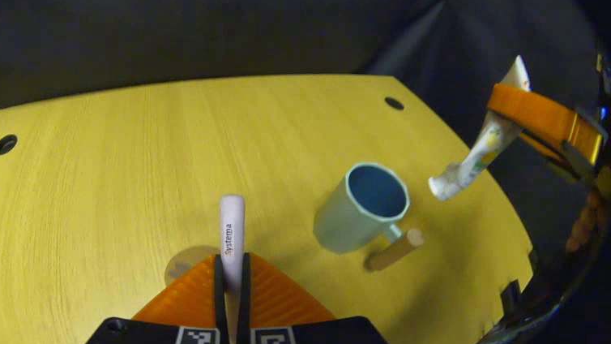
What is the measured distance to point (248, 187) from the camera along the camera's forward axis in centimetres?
33.3

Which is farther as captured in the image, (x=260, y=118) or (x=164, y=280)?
(x=260, y=118)

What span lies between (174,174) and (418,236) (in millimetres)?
302

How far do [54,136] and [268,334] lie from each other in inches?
17.33

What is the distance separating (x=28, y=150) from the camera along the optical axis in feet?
0.731

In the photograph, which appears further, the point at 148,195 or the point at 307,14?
the point at 307,14

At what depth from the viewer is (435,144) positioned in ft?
1.822

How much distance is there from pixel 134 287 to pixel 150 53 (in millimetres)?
427

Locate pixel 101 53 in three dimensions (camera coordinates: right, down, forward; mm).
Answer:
(-336, -232, 297)

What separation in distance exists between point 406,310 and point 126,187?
40.1cm

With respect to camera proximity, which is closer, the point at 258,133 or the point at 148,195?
the point at 148,195

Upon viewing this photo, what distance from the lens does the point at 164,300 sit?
84 millimetres

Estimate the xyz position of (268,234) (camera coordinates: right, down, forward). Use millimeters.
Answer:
(-40, 83, 295)

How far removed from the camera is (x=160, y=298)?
85 millimetres

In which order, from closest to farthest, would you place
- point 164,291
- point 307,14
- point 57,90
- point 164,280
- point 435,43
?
point 164,291, point 164,280, point 57,90, point 307,14, point 435,43

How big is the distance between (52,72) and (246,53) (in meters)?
0.393

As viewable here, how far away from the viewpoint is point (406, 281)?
30.2 cm

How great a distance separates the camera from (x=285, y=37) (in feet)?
1.552

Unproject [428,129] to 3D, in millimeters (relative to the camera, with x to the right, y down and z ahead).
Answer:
(316, -110, 596)

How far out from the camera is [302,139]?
17.11 inches

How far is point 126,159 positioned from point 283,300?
0.315 m

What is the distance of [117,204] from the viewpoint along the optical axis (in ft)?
0.809

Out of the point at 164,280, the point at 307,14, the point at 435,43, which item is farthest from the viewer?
the point at 435,43
